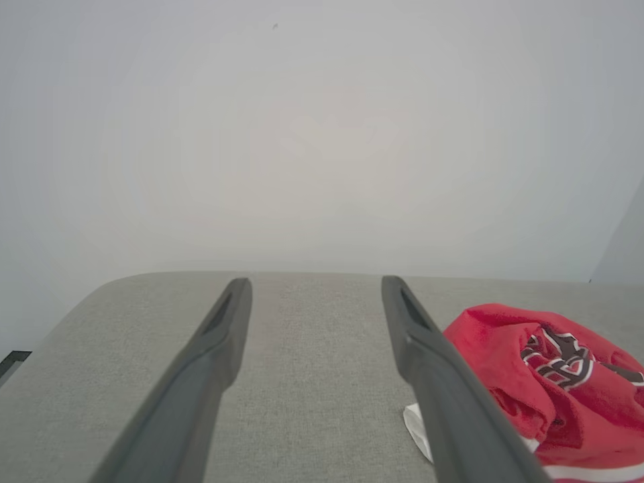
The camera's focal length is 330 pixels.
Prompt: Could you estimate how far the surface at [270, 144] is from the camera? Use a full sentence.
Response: Along the camera's viewing axis, the surface at [270, 144] is 558 mm out.

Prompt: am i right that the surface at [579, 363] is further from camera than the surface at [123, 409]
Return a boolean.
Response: False

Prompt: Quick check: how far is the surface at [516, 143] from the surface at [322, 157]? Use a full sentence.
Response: The straight-line distance between the surface at [516, 143] and the surface at [322, 157] is 362 mm.

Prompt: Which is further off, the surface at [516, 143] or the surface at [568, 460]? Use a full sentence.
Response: Out of the surface at [516, 143] and the surface at [568, 460], the one further from the camera is the surface at [516, 143].

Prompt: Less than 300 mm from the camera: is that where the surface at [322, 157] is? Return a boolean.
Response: False

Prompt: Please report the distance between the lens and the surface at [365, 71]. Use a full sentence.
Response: From the viewpoint of this photo, the surface at [365, 71] is 523 mm away.

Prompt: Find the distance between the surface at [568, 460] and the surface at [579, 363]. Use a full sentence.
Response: The distance of the surface at [568, 460] from the surface at [579, 363] is about 67 mm.

